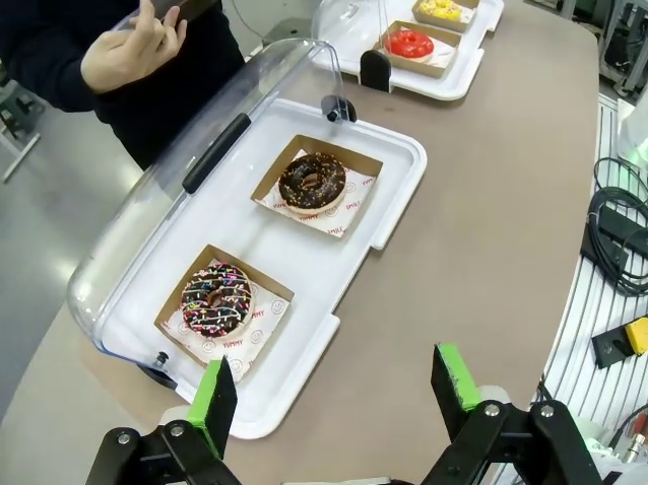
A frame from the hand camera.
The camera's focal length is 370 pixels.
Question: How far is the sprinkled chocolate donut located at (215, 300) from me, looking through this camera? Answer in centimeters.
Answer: about 42.7 cm

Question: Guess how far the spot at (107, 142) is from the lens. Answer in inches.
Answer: about 80.1 in

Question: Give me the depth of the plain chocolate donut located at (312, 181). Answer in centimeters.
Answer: about 49.6 cm

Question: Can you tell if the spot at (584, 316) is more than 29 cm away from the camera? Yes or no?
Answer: yes

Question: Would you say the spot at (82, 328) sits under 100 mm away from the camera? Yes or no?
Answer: no

